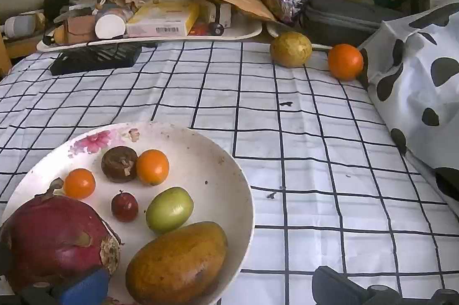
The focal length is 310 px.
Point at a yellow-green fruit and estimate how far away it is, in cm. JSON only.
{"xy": [178, 264], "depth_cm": 17.5}
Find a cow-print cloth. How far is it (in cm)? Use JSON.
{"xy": [456, 80], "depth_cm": 27.9}
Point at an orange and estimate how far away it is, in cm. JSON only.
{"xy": [345, 60], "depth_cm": 36.2}
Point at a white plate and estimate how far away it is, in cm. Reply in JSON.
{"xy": [199, 167], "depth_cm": 26.6}
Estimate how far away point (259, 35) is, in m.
0.47
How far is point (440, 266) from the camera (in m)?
0.21
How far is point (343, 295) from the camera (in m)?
0.10
